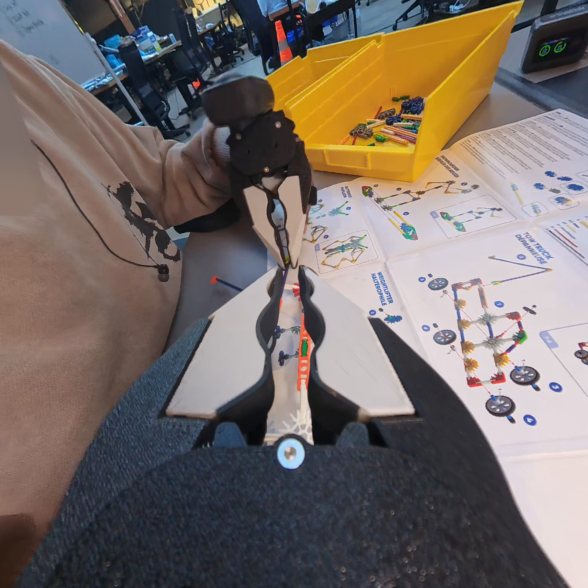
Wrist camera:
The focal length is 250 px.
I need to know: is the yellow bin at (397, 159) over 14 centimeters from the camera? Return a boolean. True
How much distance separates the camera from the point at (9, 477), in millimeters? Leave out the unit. 167
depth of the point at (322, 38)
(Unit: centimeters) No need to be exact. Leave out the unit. 210
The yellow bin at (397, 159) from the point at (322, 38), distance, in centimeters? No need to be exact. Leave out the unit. 268
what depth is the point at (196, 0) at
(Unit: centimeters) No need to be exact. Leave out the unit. 474
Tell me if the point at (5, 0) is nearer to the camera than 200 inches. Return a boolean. True
